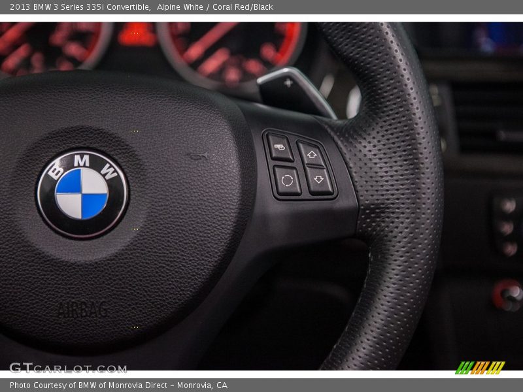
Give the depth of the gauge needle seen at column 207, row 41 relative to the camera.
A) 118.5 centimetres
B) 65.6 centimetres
B)
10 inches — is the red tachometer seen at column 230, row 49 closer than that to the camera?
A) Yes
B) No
B)
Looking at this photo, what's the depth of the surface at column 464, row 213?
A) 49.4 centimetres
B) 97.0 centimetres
A)
